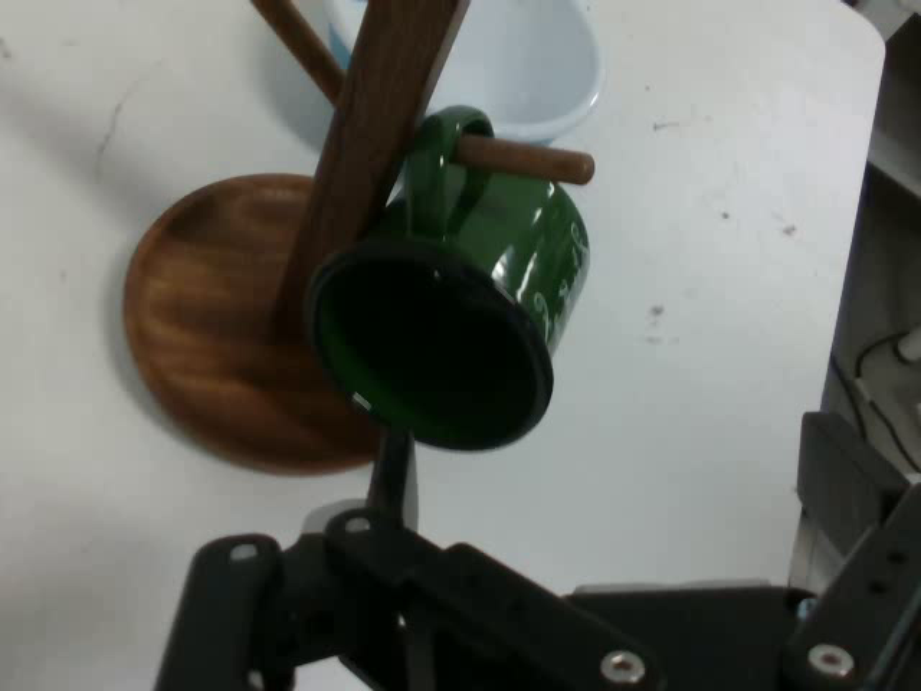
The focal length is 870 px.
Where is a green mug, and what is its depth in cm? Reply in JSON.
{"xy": [436, 317], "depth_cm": 34.2}
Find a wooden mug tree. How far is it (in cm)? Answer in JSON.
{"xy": [222, 269], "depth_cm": 37.3}
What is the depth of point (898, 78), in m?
1.414
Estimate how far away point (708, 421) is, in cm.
45.3
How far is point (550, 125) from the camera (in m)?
0.407
